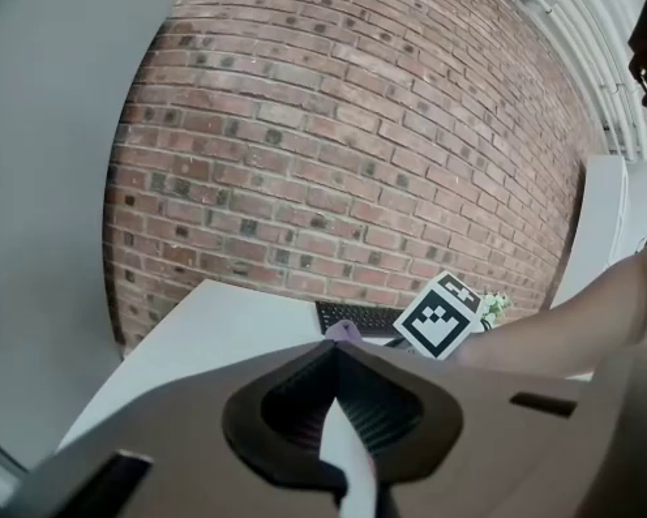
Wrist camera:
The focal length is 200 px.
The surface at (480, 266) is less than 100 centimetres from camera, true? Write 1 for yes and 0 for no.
1
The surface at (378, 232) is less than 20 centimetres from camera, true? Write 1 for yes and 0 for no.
0
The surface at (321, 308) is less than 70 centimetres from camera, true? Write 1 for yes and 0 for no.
1
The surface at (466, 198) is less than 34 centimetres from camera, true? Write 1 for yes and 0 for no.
0
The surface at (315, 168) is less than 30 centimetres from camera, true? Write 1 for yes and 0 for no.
0
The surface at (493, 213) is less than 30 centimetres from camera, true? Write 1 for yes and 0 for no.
0
